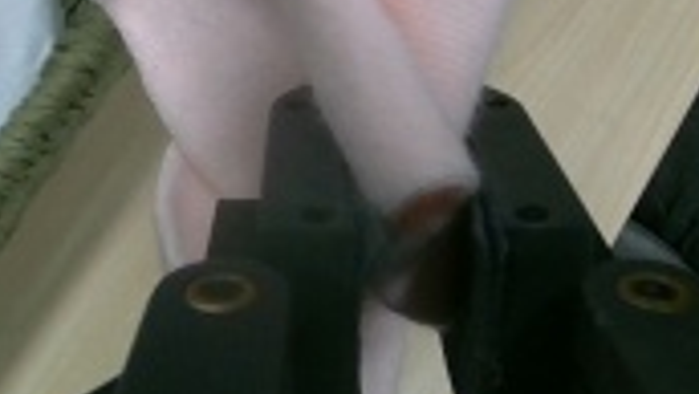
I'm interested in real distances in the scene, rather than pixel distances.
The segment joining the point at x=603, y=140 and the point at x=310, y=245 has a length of 0.256 m.
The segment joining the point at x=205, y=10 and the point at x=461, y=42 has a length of 0.039 m.
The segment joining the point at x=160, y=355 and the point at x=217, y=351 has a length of 0.004 m.
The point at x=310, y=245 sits 0.080 m from the camera.
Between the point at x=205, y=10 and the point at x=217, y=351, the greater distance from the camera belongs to the point at x=205, y=10.
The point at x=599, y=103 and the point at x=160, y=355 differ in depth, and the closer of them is the point at x=160, y=355.
